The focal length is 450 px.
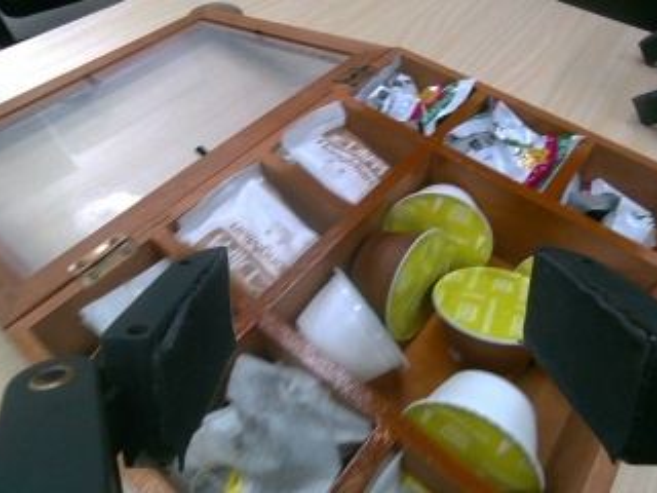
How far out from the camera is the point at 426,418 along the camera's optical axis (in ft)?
0.522

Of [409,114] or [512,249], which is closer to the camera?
[512,249]

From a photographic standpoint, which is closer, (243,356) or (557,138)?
(243,356)

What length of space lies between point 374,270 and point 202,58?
0.826 ft

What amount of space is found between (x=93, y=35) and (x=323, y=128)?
267 mm

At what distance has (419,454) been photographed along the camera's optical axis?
14.2cm

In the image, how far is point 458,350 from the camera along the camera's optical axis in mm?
185

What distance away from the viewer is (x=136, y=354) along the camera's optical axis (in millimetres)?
65

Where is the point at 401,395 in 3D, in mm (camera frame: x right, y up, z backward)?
(33, -67, -200)

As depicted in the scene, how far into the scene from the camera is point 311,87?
0.869ft

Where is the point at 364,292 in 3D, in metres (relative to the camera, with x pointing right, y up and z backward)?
(0.016, -0.020, -0.195)

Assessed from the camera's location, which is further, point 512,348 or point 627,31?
point 627,31

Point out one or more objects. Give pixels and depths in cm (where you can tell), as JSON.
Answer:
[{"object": "coffee capsules", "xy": [444, 286], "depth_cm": 19.9}, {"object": "hinged glass lid", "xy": [118, 124]}]

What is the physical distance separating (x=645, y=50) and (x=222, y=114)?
355mm

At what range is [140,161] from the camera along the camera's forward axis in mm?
283

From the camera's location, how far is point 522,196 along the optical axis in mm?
210

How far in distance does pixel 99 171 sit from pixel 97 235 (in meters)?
0.097

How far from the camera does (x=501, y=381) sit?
6.59 inches
